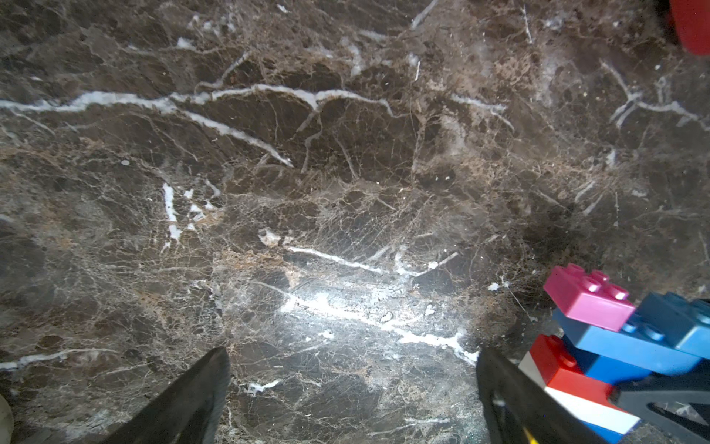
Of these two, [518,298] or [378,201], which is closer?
[378,201]

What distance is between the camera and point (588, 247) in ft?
0.767

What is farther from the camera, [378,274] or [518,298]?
[518,298]

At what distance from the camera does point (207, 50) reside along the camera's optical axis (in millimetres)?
168

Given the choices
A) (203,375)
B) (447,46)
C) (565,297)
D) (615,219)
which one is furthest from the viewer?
(615,219)

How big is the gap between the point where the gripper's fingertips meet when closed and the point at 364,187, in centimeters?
12.8

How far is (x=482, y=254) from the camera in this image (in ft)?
0.724

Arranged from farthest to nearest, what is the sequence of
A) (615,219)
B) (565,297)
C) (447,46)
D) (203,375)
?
(615,219) > (447,46) > (565,297) > (203,375)

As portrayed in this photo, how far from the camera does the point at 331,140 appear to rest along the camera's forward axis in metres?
0.188

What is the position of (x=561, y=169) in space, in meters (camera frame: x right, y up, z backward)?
(0.183, 0.044, -0.217)

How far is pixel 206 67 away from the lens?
6.69 inches

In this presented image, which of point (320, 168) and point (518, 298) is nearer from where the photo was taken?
point (320, 168)

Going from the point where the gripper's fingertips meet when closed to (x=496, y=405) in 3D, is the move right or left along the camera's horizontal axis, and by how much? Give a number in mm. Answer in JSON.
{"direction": "right", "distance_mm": 49}

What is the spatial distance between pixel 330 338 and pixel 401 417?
10.8 cm

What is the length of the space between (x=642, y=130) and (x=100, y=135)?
0.432m

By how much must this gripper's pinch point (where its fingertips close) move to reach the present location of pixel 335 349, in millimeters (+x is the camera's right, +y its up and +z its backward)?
(-15, -53, -123)

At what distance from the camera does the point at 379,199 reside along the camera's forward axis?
201 millimetres

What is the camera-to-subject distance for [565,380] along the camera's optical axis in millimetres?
177

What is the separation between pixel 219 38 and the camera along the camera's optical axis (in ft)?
0.551

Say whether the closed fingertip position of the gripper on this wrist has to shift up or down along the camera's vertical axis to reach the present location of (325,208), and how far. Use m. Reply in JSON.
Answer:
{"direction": "up", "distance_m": 0.061}

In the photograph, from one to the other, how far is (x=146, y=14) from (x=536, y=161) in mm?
305

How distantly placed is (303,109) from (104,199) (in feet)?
0.502

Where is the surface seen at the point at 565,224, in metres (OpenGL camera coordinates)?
(0.195, -0.001, -0.226)

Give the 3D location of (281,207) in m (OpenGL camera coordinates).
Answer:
(-0.054, 0.012, -0.192)

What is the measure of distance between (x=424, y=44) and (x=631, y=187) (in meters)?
0.227

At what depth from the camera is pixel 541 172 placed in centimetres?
21.5

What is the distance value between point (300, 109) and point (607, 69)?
25.4 cm
